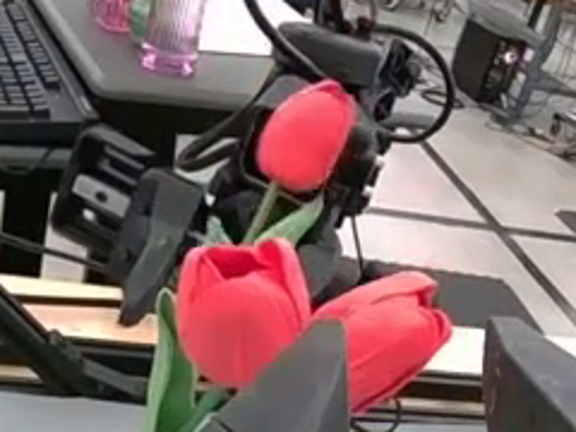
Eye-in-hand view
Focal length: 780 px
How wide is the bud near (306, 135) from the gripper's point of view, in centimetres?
3.4 centimetres
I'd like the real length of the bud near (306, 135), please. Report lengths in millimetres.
49 millimetres
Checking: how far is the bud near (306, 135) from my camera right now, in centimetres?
32.3 centimetres
